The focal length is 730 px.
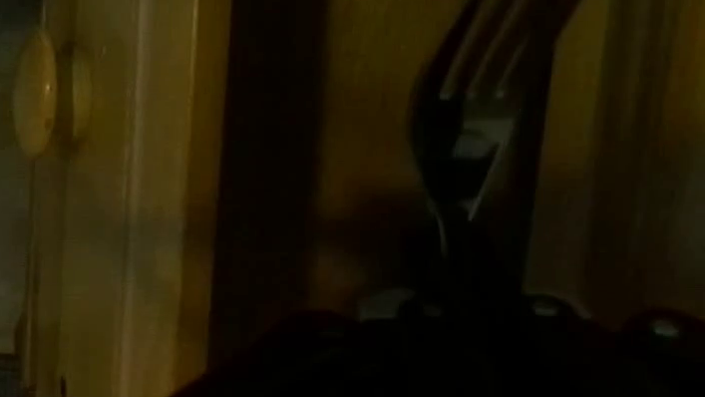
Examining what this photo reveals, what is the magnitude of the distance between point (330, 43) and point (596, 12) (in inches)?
6.35

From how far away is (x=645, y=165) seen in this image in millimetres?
194

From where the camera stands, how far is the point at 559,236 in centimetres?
25.8

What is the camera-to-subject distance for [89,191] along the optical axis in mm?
253

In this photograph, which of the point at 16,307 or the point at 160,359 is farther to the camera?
the point at 16,307

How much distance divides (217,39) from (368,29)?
200mm

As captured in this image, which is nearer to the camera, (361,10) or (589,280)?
(589,280)

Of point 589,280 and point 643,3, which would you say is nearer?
point 643,3

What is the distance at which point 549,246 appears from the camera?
0.26m

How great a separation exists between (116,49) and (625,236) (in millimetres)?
160

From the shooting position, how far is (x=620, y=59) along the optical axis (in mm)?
227

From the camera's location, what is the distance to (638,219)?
0.640ft

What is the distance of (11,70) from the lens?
0.88 meters

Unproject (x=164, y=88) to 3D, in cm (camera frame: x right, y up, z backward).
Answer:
(-5.4, 3.1, -20.4)

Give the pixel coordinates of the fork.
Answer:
[467, 147]

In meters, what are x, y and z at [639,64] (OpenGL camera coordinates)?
(0.080, 0.038, -0.208)

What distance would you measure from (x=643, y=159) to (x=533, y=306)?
8.2 centimetres

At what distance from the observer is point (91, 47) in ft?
0.81
